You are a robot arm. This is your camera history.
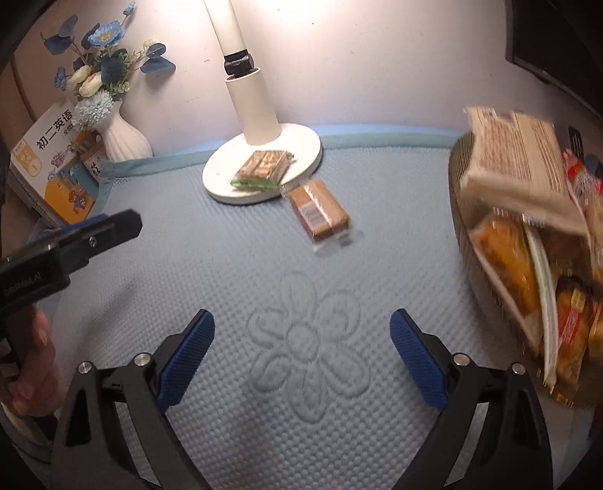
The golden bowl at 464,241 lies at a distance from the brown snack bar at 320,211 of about 0.126 m.
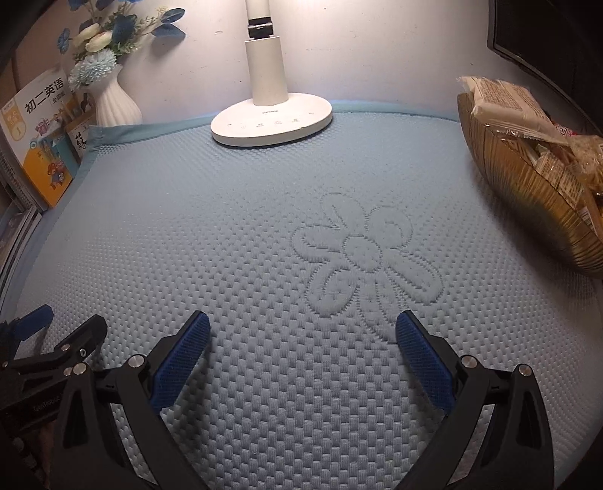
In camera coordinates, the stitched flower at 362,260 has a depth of 0.140 m.
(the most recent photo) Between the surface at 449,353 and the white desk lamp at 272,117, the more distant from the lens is the white desk lamp at 272,117.
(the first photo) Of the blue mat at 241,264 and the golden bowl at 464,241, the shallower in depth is the golden bowl.
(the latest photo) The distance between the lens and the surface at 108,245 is 0.166 m.
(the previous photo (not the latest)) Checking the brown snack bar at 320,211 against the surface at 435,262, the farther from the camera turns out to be the brown snack bar at 320,211.
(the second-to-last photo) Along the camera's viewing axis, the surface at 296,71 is 0.264 m out.
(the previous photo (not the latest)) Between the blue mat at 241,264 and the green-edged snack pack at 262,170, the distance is 0.096 m.
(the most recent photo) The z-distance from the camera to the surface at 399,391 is 0.092 m.
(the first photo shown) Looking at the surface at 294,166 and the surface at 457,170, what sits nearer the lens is the surface at 457,170.
